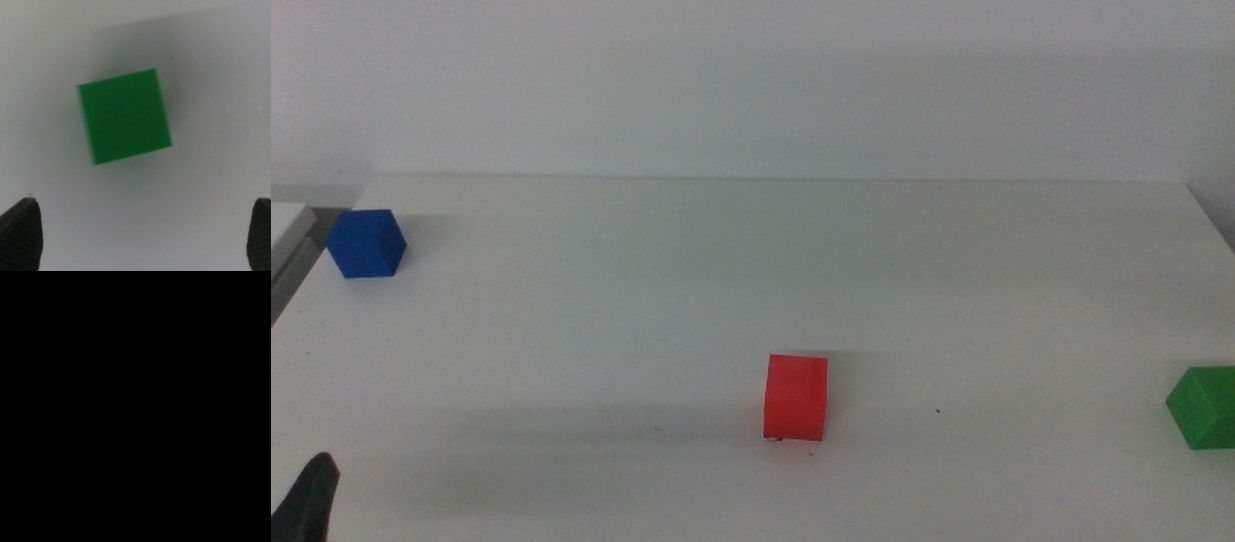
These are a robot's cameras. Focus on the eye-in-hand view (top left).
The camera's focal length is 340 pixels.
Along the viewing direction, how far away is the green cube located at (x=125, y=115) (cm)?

The distance from the camera to the green cube located at (x=125, y=115) is 20.4 centimetres.

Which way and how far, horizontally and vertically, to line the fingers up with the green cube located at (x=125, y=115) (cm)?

Centering the claw on the green cube located at (x=125, y=115) means moving it 0.8 centimetres to the left and 1.1 centimetres up.

